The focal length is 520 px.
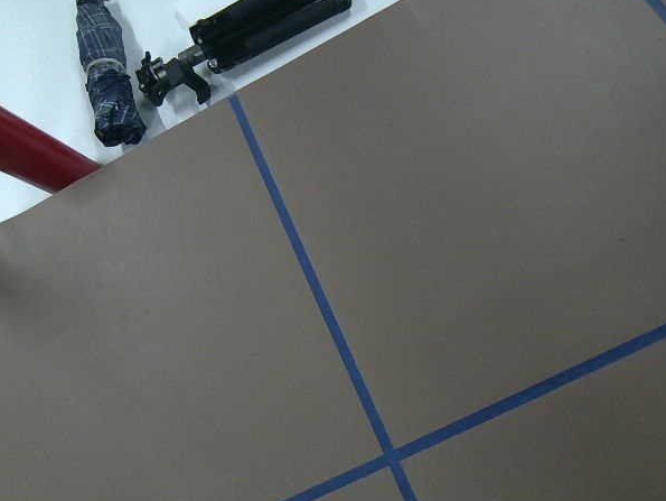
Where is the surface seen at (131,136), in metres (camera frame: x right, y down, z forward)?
(-0.257, -0.146, 0.670)

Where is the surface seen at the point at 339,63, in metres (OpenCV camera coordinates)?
(0.007, -0.194, 0.543)

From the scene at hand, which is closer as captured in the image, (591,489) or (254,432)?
(591,489)

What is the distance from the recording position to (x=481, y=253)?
1.521 ft

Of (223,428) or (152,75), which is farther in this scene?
(152,75)

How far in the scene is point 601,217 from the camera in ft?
1.464

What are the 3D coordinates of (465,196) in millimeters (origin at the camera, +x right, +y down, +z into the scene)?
(122, -50, 479)

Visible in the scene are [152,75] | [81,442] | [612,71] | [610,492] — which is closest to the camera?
[610,492]

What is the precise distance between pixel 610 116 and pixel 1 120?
0.599m

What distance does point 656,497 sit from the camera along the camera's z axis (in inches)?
15.36

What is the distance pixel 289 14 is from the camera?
64.7 centimetres

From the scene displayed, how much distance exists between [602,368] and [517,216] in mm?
144

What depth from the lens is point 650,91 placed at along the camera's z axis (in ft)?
1.512

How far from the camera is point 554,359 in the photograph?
1.410ft

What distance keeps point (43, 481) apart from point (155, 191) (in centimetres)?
31.1

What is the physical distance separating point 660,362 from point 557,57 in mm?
286

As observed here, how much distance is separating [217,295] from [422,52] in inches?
12.49

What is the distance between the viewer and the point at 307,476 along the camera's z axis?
45.5cm

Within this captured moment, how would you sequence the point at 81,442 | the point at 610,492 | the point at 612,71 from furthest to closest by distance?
the point at 81,442
the point at 612,71
the point at 610,492

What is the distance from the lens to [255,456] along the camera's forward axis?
0.470m

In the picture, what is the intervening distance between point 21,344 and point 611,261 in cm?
58.6

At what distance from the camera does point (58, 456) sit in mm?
516

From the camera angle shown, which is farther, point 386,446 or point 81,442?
point 81,442
